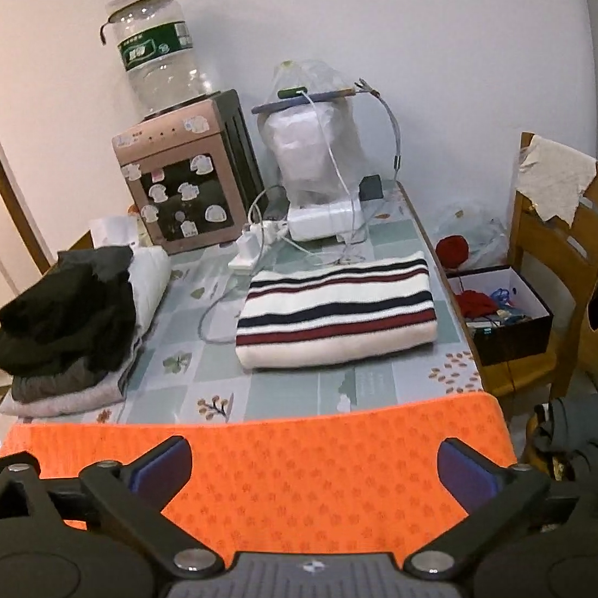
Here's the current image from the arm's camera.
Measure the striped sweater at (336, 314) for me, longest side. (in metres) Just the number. 0.272
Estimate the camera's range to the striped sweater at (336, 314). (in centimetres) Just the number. 54.6
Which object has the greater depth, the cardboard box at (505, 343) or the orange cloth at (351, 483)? cardboard box
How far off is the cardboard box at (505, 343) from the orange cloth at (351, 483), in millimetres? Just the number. 641
